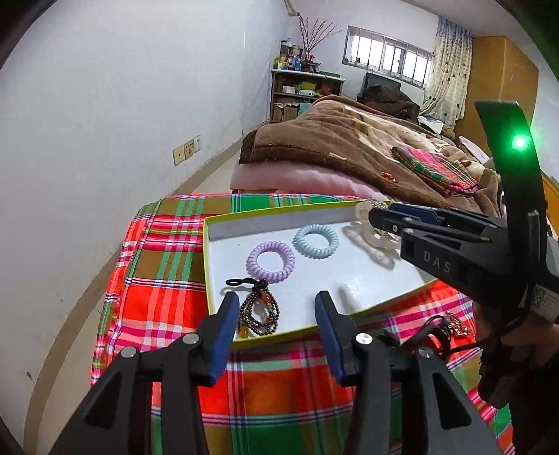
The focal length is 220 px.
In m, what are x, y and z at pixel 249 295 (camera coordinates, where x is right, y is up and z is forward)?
(-0.029, -0.065, 0.201)

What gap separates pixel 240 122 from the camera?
156.2 centimetres

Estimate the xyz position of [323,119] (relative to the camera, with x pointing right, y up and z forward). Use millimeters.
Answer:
(153, 373, 674)

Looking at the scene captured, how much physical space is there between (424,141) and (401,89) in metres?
1.306

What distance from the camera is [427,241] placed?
4.08 inches

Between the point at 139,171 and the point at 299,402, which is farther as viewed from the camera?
the point at 139,171

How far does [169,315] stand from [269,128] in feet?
1.539

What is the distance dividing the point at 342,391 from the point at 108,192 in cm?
91.6

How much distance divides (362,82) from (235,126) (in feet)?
5.316

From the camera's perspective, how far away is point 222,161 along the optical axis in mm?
1463

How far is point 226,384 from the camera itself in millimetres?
141

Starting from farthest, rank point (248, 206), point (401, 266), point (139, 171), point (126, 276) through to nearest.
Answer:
point (139, 171) → point (248, 206) → point (401, 266) → point (126, 276)

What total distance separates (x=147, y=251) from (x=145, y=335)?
11.1 cm

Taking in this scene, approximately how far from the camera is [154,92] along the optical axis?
0.692 m

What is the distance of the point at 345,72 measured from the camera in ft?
6.342

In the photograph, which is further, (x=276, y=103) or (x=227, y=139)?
(x=276, y=103)

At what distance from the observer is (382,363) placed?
0.060 m

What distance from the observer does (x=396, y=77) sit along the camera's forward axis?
1787 mm

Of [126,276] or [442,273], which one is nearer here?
[442,273]

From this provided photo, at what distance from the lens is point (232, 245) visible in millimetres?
260

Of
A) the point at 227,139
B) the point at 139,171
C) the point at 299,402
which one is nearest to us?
the point at 299,402

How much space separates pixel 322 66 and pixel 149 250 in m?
2.618

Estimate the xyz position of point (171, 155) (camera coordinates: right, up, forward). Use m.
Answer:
(-0.539, 0.371, 0.954)
